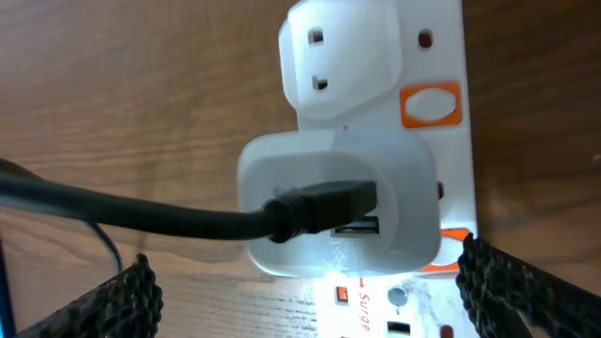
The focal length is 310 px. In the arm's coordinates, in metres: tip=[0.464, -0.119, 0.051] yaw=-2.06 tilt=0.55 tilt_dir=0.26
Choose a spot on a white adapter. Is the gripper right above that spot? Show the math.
White adapter: at (376, 160)
Going straight down, the gripper lands at: (302, 274)
Offset right in the image ~ 0.023 m
Offset up in the image ~ 0.037 m
Image right, in the arm's axes = (cos(yaw), sin(yaw)) = (cos(-2.06), sin(-2.06)) = (-0.470, -0.883)
Image up, in the arm's axes = (-sin(yaw), cos(yaw)) = (0.883, -0.470)
Move = offset right * image right + offset up * image up = 0.023 * (-0.470, -0.883) + 0.037 * (0.883, -0.470) = (0.022, -0.038) m
Target = tip + move = (0.464, -0.119) + (0.022, -0.038) = (0.486, -0.157) m
Distance to move = sqrt(0.022**2 + (-0.038)**2) = 0.044 m
Lined up (within 0.02 m)? 0.044 >= 0.02, so no
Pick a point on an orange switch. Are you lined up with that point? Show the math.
Orange switch: at (432, 105)
Going straight down, the gripper lands at: (302, 274)
Offset right in the image ~ 0.038 m
Offset up in the image ~ 0.056 m
Image right, in the arm's axes = (cos(yaw), sin(yaw)) = (cos(-2.06), sin(-2.06)) = (-0.470, -0.883)
Image up, in the arm's axes = (-sin(yaw), cos(yaw)) = (0.883, -0.470)
Move = offset right * image right + offset up * image up = 0.038 * (-0.470, -0.883) + 0.056 * (0.883, -0.470) = (0.032, -0.060) m
Target = tip + move = (0.464, -0.119) + (0.032, -0.060) = (0.496, -0.179) m
Distance to move = sqrt(0.032**2 + (-0.060)**2) = 0.068 m
Lined up (within 0.02 m)? 0.068 >= 0.02, so no
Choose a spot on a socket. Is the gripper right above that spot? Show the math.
Socket: at (441, 38)
Going straight down, the gripper lands at: (302, 274)
Offset right in the image ~ 0.040 m
Offset up in the image ~ 0.079 m
Image right, in the arm's axes = (cos(yaw), sin(yaw)) = (cos(-2.06), sin(-2.06)) = (-0.470, -0.883)
Image up, in the arm's axes = (-sin(yaw), cos(yaw)) = (0.883, -0.470)
Move = offset right * image right + offset up * image up = 0.040 * (-0.470, -0.883) + 0.079 * (0.883, -0.470) = (0.051, -0.072) m
Target = tip + move = (0.464, -0.119) + (0.051, -0.072) = (0.515, -0.191) m
Distance to move = sqrt(0.051**2 + (-0.072)**2) = 0.088 m
Lined up (within 0.02 m)? 0.088 >= 0.02, so no
